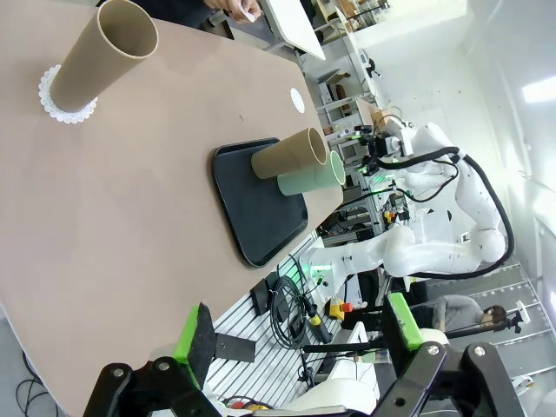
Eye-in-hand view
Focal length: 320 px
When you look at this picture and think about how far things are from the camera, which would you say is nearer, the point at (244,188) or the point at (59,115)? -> point at (59,115)
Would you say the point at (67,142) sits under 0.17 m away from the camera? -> No.
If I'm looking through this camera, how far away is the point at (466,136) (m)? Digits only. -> 4.243
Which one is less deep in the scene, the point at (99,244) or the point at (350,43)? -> point at (99,244)
